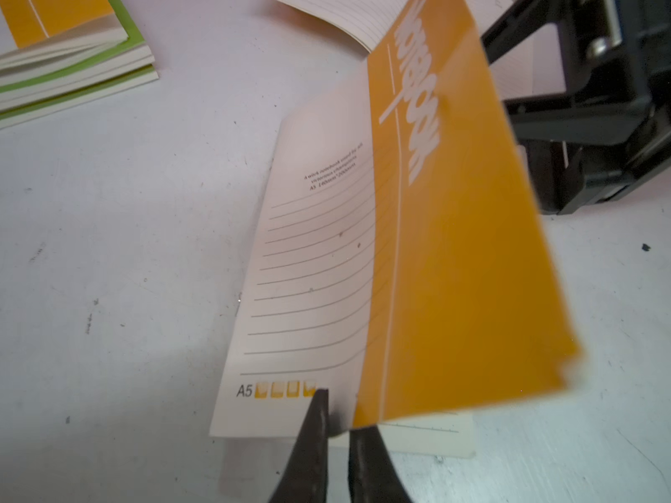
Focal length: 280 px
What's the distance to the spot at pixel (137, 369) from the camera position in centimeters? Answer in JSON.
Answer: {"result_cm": 14.7}
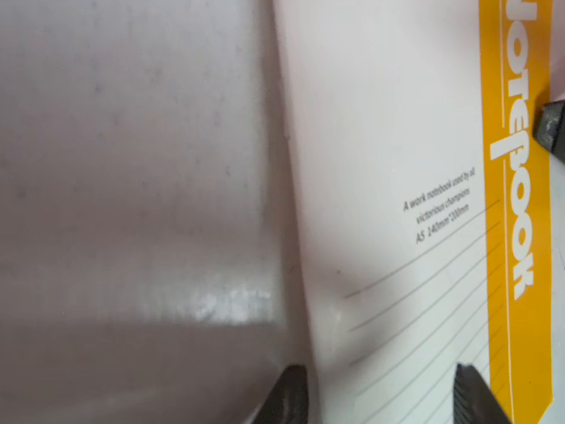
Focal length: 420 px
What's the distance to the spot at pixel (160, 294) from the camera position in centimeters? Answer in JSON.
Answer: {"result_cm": 9.0}
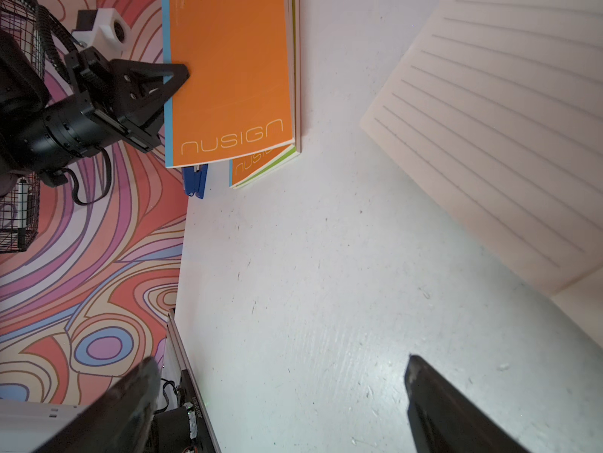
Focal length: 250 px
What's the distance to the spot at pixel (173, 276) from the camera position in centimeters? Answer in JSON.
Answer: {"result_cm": 65.9}
